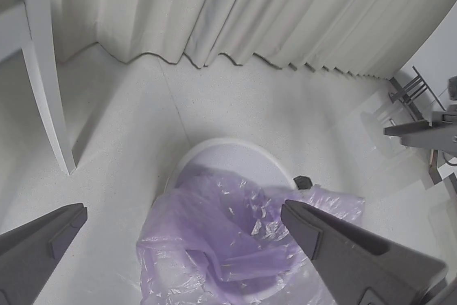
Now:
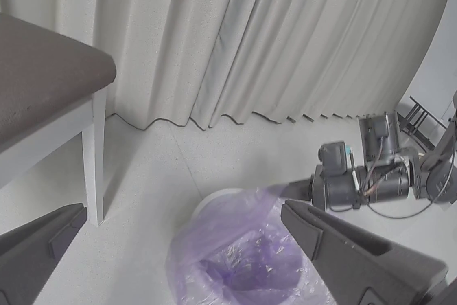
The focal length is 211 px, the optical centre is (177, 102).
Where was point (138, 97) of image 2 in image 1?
[120, 24]
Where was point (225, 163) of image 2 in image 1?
[219, 106]
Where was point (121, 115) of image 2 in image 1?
[104, 44]
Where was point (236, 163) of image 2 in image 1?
[230, 108]
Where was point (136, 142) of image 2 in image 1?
[118, 77]
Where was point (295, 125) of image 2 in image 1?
[295, 73]
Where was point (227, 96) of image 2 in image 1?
[227, 32]
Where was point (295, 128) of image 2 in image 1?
[295, 76]
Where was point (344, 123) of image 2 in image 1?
[344, 78]
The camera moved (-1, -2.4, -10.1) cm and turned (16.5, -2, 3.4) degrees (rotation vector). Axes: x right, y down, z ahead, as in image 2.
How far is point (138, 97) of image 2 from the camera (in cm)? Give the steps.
In image 1: (120, 24)
Lens distortion: too large to triangulate
Estimated depth ≈ 73.2 cm
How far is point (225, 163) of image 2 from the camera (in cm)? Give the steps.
In image 1: (219, 106)
Lens distortion: small
Without the rotation = (219, 106) rotated by (-16.5, 2, -3.4) degrees = (231, 166)
Parallax in x = 231 - 225 = 6 px, too small to triangulate
Estimated depth ≈ 78.2 cm
